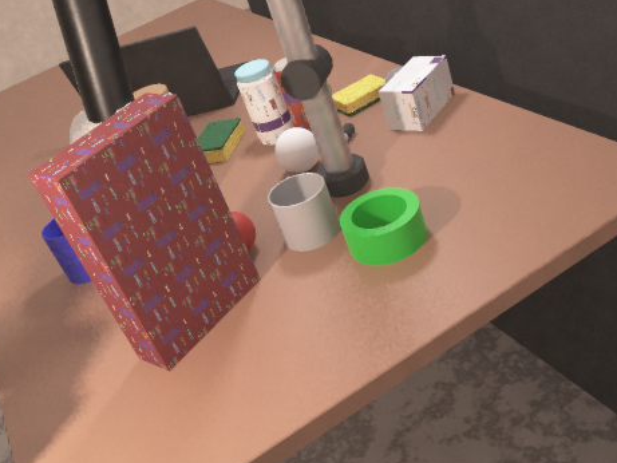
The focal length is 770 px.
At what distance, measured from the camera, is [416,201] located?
1002 mm

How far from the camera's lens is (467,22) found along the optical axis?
1.457m

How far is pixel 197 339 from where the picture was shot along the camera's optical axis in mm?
986

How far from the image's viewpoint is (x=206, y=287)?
98.4cm

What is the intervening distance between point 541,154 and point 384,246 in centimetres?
28.9

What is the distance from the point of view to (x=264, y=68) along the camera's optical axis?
51.59 inches

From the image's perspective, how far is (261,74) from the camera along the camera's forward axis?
51.56 inches

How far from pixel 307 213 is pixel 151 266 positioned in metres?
0.234

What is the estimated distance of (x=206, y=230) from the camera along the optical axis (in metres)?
0.970

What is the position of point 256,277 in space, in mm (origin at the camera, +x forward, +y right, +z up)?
(1049, -71, -63)

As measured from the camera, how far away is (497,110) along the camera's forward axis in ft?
4.035

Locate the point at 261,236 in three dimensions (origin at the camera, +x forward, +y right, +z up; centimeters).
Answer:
(114.8, -7.0, -0.7)

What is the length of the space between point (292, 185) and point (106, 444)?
0.434 m

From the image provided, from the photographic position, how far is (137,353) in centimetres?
99.3

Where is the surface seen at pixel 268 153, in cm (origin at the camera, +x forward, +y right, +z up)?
(136.6, -7.2, 14.0)

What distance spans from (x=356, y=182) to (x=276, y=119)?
268mm
